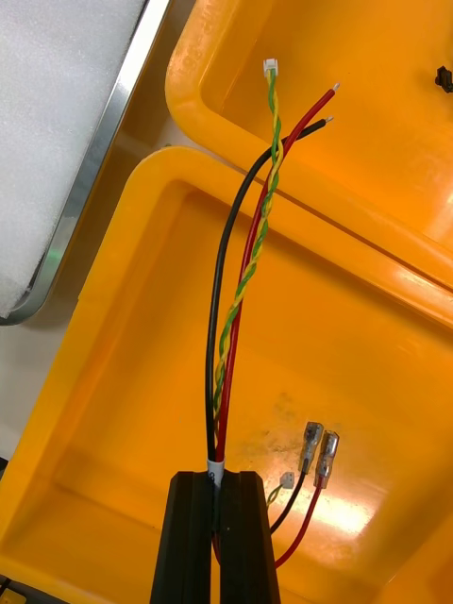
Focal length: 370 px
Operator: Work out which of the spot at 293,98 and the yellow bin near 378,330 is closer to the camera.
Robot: It's the spot at 293,98.
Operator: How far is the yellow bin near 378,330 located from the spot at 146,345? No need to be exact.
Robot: Estimated: 0.16 meters.
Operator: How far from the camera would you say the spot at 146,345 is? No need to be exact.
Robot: About 0.27 meters.
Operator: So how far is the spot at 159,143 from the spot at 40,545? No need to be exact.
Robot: 0.29 meters or so.
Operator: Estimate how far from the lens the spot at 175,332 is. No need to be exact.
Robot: Looks like 0.26 meters.
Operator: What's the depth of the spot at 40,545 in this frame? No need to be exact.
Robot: About 0.26 meters.
